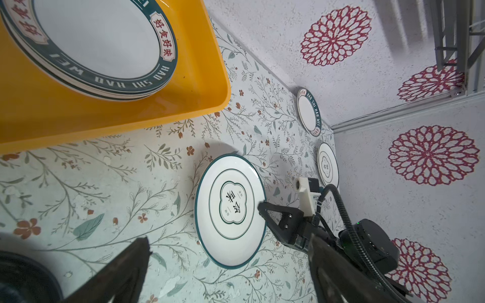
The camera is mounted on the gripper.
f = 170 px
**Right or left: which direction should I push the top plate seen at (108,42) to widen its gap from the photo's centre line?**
left

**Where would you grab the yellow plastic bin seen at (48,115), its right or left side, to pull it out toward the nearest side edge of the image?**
left

